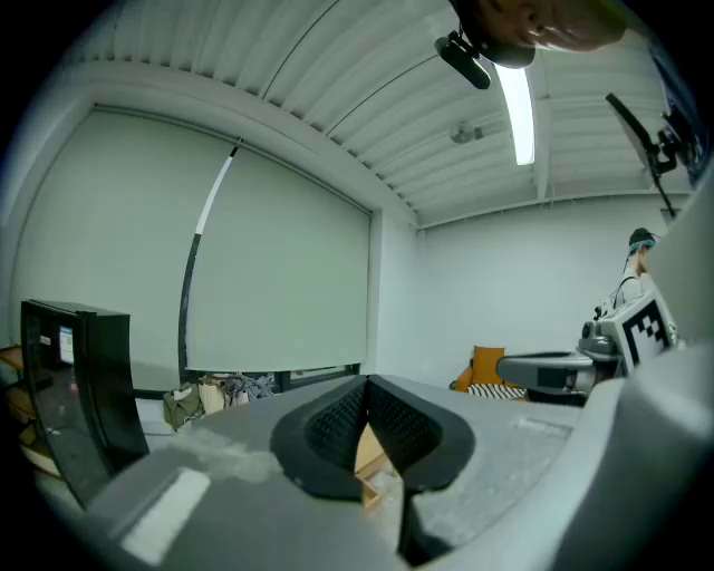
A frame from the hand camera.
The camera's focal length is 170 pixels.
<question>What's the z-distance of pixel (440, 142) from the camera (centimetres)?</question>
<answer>124.5</answer>
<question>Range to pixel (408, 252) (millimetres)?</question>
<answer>2347</answer>
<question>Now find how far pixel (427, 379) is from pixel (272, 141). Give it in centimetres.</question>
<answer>337.3</answer>
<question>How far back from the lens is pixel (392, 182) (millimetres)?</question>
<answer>1917</answer>
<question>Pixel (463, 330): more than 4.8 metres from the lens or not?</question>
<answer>No.</answer>
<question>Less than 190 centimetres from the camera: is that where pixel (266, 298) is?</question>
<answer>Yes.</answer>
